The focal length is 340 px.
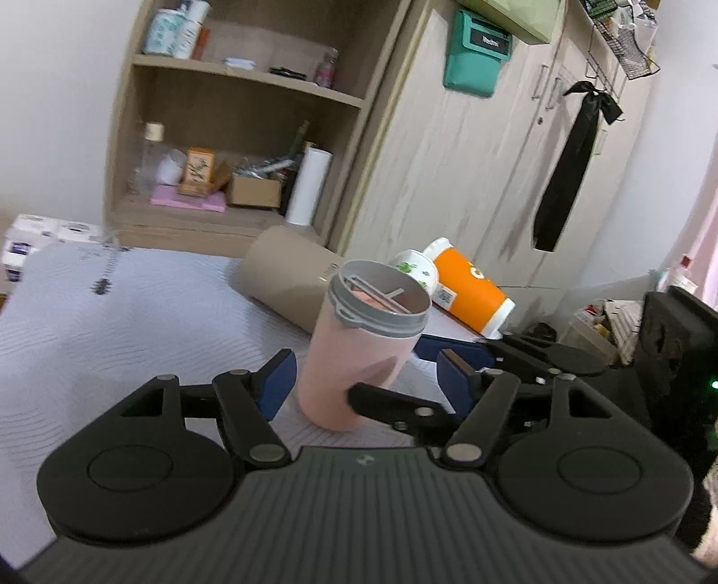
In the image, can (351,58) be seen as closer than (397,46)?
No

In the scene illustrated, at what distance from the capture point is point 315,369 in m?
0.200

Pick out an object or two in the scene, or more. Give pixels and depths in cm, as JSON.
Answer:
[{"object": "teal holder", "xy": [478, 53], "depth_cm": 51.6}, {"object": "grey patterned cloth", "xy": [111, 323], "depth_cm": 22.0}]

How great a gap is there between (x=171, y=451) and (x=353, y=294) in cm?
12.6

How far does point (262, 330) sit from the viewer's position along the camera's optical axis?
0.291m

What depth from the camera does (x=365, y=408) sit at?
0.534 ft

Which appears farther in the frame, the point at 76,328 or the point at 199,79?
the point at 199,79

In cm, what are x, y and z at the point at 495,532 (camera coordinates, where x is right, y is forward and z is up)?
(2.1, 3.8, -4.0)

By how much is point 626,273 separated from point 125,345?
1508mm

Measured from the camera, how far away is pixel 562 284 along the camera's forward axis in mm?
1218

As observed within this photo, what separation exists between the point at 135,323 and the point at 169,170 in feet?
1.938

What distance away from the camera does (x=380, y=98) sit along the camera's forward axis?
1.946 ft

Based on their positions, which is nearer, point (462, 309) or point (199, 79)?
point (462, 309)

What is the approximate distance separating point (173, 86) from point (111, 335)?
720 mm

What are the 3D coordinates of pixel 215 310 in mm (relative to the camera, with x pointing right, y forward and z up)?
(-137, 291, -31)

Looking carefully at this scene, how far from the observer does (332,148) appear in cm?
71.5

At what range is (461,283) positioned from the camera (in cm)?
41.5

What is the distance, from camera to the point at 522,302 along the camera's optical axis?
1143mm
